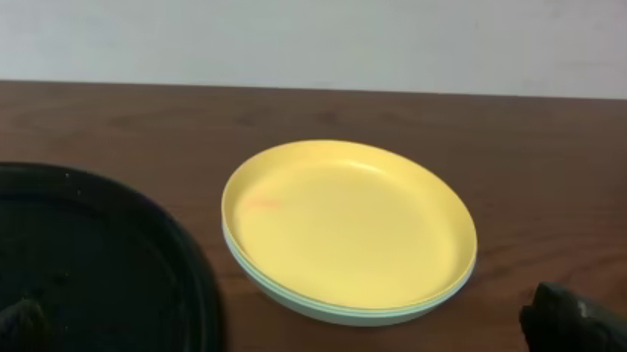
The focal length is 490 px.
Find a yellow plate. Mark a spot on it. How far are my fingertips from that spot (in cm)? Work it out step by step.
Where the fingertips would meet: at (272, 332), depth ≈ 9.5 cm
Yellow plate: at (349, 223), depth ≈ 37.7 cm
Ahead = object depth − fingertip depth = 37.7 − 9.5 = 28.2 cm
Right of the fingertips ≈ 5.9 cm
Down from the fingertips ≈ 2.0 cm
Straight-line distance = √(ahead² + right² + down²) = √(28.2² + 5.9² + 2.0²) = 28.9 cm
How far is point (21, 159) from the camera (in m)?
0.445
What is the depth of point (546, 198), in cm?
43.6
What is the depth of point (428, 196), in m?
0.398
